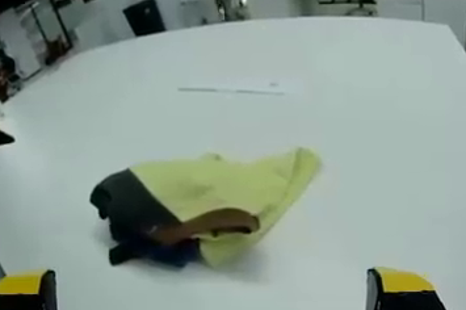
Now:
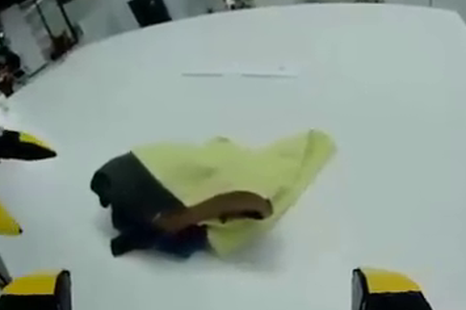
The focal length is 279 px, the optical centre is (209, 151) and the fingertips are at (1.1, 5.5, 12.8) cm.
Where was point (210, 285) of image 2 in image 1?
[203, 294]
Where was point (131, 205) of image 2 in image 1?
[129, 218]
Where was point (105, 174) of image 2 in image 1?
[105, 189]
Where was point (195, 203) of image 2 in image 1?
[189, 218]
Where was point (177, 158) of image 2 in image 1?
[173, 175]
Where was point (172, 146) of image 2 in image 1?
[168, 163]
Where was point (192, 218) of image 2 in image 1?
[186, 232]
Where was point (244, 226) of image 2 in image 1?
[234, 239]
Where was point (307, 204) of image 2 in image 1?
[295, 217]
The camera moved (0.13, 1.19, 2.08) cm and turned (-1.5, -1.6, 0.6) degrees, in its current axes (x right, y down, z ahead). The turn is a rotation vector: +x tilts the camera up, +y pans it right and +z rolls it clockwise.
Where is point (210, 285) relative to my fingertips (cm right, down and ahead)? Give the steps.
Same point in image 1: (203, 294)
Lens distortion: too large to triangulate
Depth by eye ~ 24.7 cm
Right of the camera ~ 0.1 cm
Down from the camera ~ 12.9 cm
From the fingertips = (right, down, depth) - fingertips = (0.1, 12.9, 24.7) - (1.1, 5.5, 12.8) = (-1.0, 7.4, 11.9) cm
Between the fingers? no
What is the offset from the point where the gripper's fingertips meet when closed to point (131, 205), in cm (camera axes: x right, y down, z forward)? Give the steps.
Same point in image 1: (129, 218)
Lens distortion: small
With the camera's turn undone = (129, 218) rotated by (1.5, 1.6, -0.6) degrees = (138, 211)
Disparity in x = 138 - 131 = 7 px, too small to triangulate
Depth by eye ~ 26.9 cm
Right of the camera ~ -7.8 cm
Down from the camera ~ 5.4 cm
From the fingertips = (right, down, depth) - fingertips = (-7.8, 5.4, 26.9) - (1.1, 5.5, 12.8) = (-8.9, -0.1, 14.1) cm
Between the fingers? no
